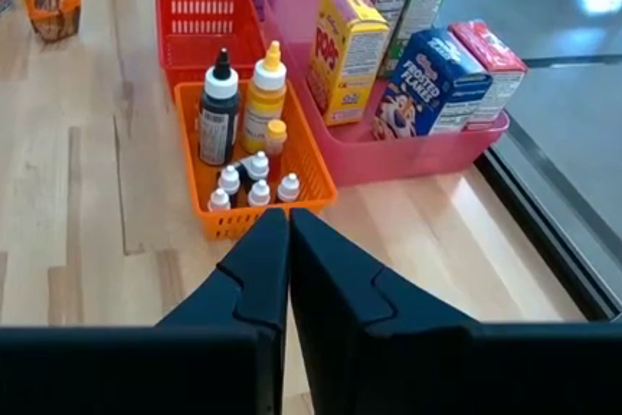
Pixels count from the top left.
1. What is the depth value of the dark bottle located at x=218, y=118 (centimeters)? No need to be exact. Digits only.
40
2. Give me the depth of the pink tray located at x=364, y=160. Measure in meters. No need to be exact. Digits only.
0.42
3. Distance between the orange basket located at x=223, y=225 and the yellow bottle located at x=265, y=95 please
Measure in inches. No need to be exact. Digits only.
5
